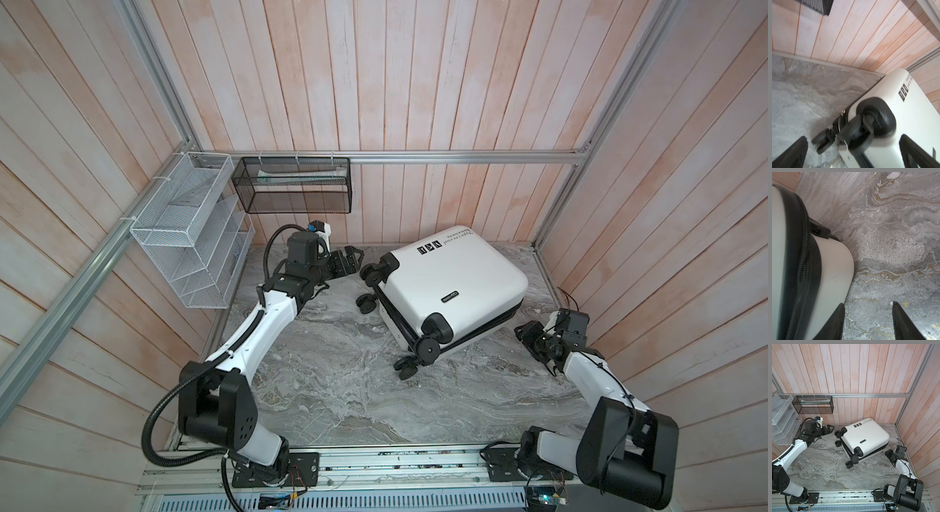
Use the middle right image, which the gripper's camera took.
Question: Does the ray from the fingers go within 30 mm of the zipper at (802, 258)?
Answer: Nope

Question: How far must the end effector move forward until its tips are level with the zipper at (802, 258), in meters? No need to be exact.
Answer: 0.02 m

